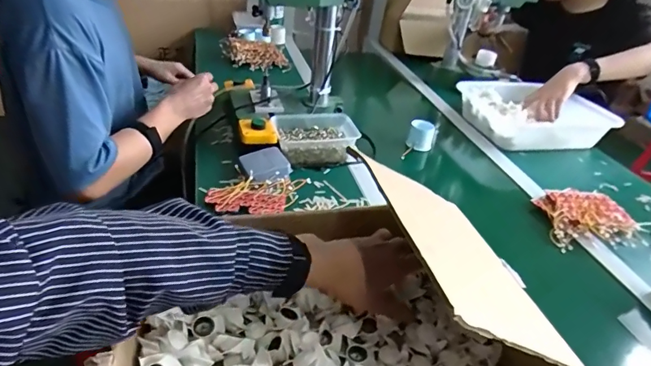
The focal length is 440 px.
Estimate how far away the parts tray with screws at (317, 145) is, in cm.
91.7
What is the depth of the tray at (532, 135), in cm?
120.0
